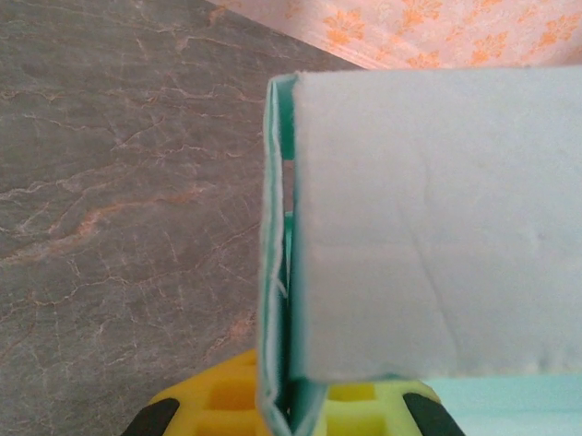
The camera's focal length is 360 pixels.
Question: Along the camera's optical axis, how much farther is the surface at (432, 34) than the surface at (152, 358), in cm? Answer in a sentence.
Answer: That's about 27.1 cm.

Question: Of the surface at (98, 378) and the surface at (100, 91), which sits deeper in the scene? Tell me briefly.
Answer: the surface at (100, 91)

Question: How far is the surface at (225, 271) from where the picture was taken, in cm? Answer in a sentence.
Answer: The surface at (225, 271) sits about 24.9 cm away.

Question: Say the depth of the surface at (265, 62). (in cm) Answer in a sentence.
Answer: That's 38.6 cm.

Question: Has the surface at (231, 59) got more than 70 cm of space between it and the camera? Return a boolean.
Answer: false

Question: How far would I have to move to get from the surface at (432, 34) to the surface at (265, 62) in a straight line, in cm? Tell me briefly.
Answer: Looks like 24.0 cm.

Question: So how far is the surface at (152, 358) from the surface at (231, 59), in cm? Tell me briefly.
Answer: Close to 28.4 cm.

